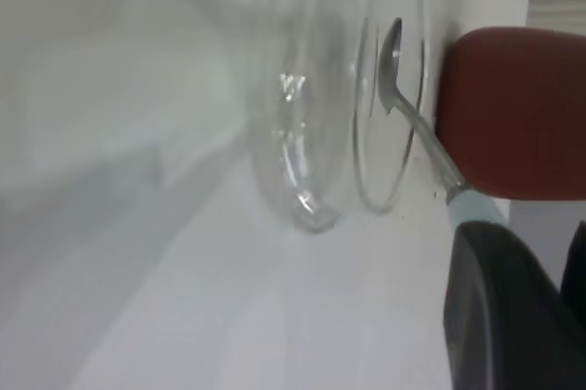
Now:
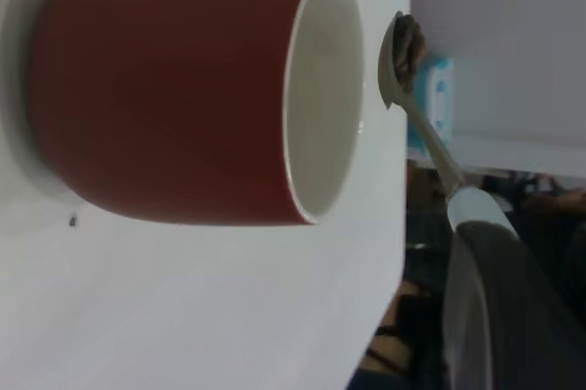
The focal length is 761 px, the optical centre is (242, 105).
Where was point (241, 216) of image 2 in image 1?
[580, 183]
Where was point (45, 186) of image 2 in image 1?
[433, 165]
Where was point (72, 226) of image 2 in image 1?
[434, 199]
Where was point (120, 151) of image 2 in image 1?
[515, 135]
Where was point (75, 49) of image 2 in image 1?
[490, 75]
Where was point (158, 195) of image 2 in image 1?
[532, 165]
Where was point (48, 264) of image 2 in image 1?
[428, 216]
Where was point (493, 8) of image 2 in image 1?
hidden
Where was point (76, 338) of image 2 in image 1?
[427, 276]
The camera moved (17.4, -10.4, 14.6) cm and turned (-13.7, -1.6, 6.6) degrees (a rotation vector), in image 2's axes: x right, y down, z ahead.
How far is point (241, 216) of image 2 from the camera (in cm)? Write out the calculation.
In image 1: (580, 183)
Lens distortion: small
Corrected for the turn = (580, 183) rotated by (13.7, 1.6, -6.6) degrees = (606, -41)
Parallax in x = 606 − 241 = 365 px
Pixels from centre = 606 − 242 = 364 px
Depth = (focal length × move right − pixels from centre × move ahead) ÷ parallax = (761 × 17.4 − 364 × 14.6) ÷ 365 = (13241.4 − 5314.4) ÷ 365 = 7927 ÷ 365 = 21.7 cm
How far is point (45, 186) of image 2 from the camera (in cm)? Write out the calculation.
In image 1: (433, 165)
Lens distortion: small
Corrected for the turn = (433, 165) rotated by (13.7, 1.6, -6.6) degrees = (454, -42)
Parallax in x = 454 − 45 = 409 px
Pixels from centre = 454 − 242 = 212 px
Depth = (focal length × move right − pixels from centre × move ahead) ÷ parallax = (761 × 17.4 − 212 × 14.6) ÷ 409 = (13241.4 − 3095.2) ÷ 409 = 10146.2 ÷ 409 = 24.8 cm
